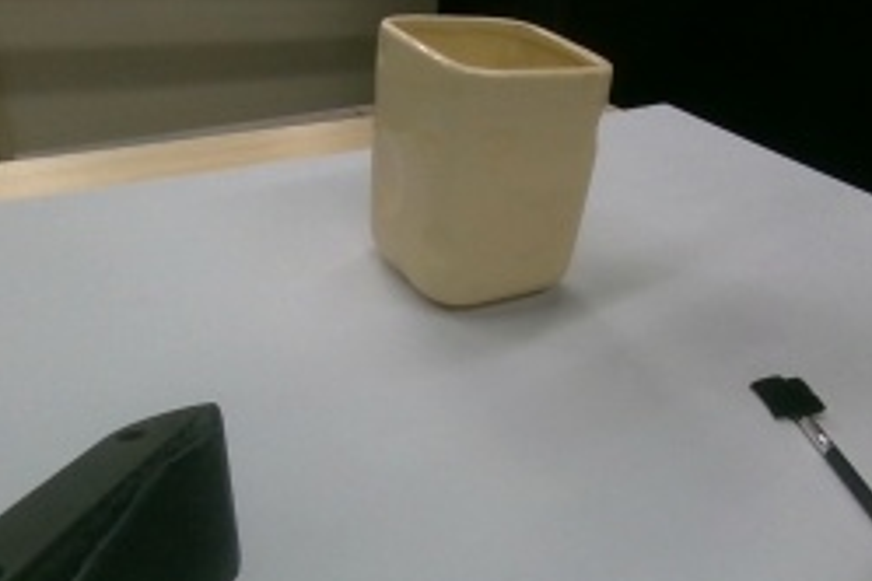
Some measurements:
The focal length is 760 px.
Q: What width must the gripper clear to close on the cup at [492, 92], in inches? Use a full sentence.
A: The real-world width of the cup at [492, 92] is close to 3.8 in.
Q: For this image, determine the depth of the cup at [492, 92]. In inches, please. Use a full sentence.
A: The cup at [492, 92] lies at roughly 11.4 in from the camera.
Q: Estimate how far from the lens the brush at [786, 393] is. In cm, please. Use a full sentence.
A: The depth of the brush at [786, 393] is 33.7 cm.
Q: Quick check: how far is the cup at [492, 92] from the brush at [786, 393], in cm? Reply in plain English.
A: Straight-line distance, the cup at [492, 92] to the brush at [786, 393]: 18.0 cm.
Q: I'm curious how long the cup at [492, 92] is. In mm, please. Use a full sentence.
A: The span of the cup at [492, 92] along its longest direction is 136 mm.
